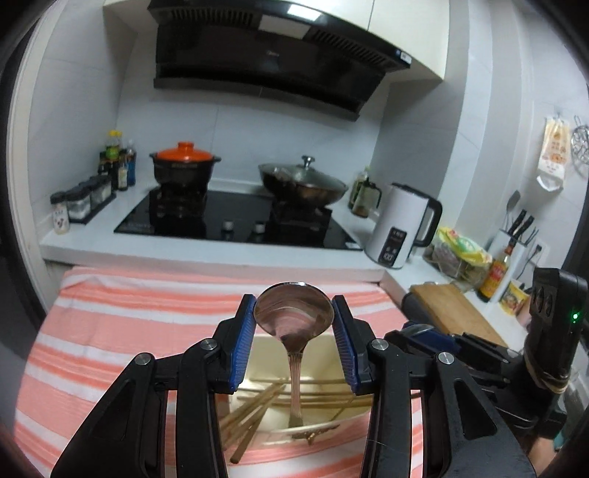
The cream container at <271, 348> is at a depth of 27.1 centimeters.
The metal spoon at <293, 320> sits 10.4 centimeters from the camera.
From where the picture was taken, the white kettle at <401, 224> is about 58.7 centimeters away.
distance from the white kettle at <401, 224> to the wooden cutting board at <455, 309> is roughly 28.4 centimeters
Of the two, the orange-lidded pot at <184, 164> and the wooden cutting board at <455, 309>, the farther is the orange-lidded pot.
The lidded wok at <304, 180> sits 69.2 centimeters from the camera.
